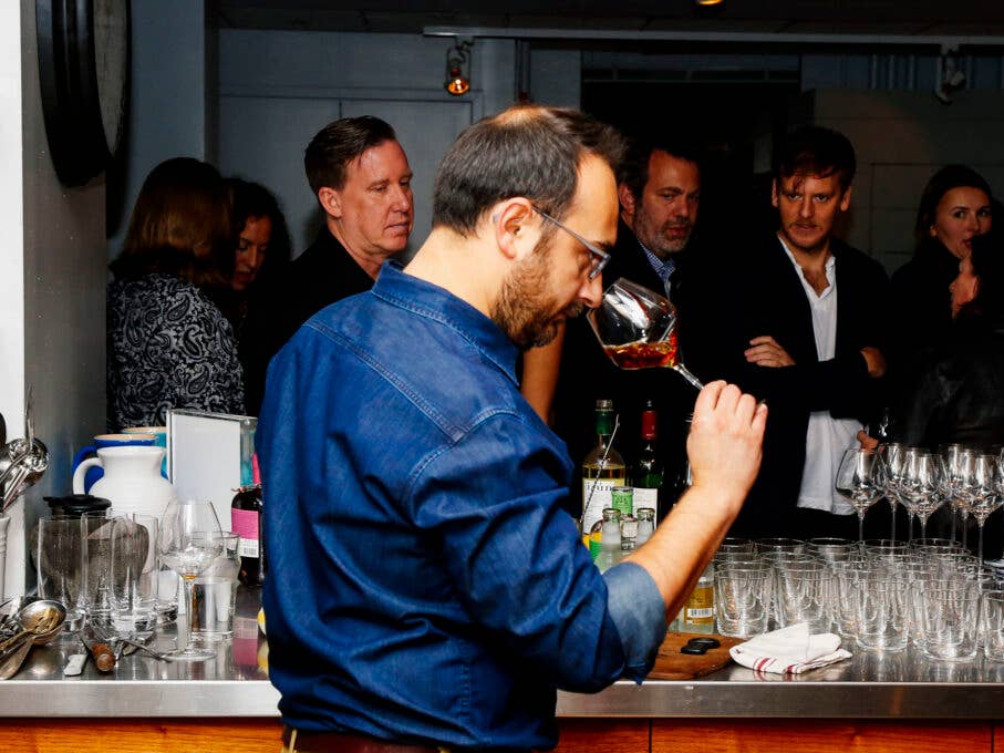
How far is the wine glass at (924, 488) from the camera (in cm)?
250.8
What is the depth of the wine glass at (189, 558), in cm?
213.3
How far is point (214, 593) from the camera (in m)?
2.131
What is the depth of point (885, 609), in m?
2.166
